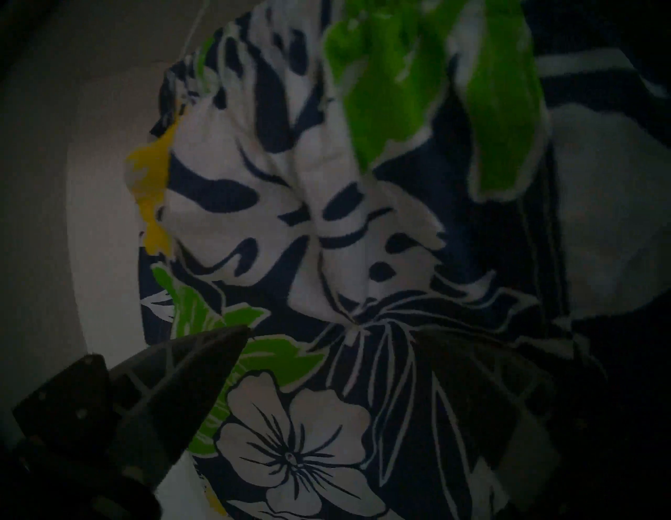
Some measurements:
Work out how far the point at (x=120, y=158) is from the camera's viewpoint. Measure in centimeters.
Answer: About 25.0cm from the camera.
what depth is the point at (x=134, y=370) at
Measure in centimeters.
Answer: The camera is 6.4cm from the point at (x=134, y=370).
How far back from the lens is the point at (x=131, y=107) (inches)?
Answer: It's roughly 9.8in from the lens.
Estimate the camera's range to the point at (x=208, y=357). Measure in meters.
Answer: 0.083m.
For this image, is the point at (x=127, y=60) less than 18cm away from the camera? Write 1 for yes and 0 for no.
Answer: 0
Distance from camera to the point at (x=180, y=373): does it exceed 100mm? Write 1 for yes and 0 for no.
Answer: 0
